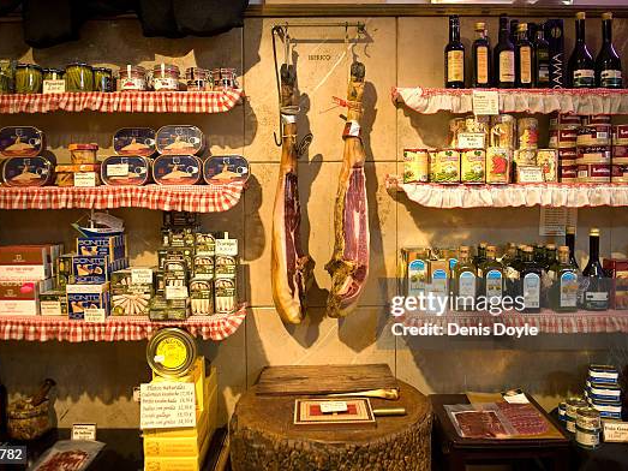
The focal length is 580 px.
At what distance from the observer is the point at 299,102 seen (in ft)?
8.97

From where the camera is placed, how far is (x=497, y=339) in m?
2.78

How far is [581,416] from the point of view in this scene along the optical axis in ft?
7.84

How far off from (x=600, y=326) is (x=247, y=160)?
173 centimetres

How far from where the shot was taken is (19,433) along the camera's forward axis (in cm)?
258

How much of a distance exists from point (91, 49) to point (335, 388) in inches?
75.7

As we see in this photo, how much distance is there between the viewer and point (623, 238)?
111 inches

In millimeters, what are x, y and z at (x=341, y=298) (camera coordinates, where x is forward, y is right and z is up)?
(2485, 118, -270)

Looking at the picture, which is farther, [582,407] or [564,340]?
[564,340]

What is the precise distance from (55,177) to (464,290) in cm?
190

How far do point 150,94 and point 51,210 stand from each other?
2.65 feet

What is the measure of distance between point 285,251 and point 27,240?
129 cm

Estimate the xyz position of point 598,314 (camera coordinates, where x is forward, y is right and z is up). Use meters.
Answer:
(2.53, 1.24, -0.34)

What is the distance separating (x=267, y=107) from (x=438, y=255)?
1054 millimetres

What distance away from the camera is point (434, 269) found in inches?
100

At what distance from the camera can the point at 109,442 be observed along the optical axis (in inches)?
104

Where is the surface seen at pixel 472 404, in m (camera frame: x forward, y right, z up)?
(2.64, 0.72, -0.77)

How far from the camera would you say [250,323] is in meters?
2.81

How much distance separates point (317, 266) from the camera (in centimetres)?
277
